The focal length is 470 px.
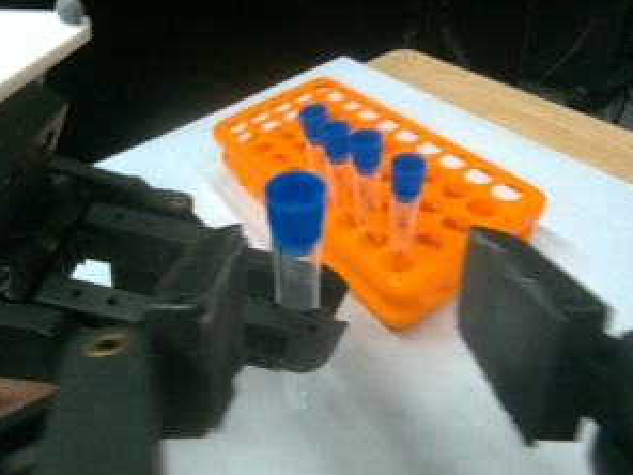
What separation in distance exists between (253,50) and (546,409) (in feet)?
3.88

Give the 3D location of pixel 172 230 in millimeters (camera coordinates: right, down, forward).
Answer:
(-49, -3, 156)

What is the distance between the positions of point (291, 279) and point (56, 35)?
8.9 centimetres

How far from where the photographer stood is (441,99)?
507 mm

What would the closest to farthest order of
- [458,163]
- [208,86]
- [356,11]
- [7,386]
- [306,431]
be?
[7,386] → [306,431] → [458,163] → [208,86] → [356,11]

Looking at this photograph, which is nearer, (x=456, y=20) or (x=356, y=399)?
(x=356, y=399)

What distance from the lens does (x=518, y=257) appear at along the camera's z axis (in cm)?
8.5

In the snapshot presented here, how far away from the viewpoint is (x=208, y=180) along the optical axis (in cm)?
41.8

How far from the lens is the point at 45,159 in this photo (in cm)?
13.4

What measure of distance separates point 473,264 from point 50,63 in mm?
110

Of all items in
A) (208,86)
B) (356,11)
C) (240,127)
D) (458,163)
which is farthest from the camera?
(356,11)

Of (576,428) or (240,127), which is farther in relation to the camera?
(240,127)

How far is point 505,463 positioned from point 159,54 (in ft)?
3.17

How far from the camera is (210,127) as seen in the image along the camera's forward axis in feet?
1.60

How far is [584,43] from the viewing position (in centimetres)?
131.3

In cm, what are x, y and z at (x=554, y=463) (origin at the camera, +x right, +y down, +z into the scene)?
(11.3, 10.7, 22.1)

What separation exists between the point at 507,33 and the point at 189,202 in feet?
4.87

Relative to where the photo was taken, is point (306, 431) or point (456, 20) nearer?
point (306, 431)

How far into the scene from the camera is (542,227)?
12.95 inches

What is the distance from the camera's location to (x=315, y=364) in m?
0.15

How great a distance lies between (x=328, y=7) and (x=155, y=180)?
3.413ft

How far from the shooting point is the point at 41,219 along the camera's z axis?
0.456 feet

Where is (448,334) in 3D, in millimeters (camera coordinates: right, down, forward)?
(78, 58, 277)
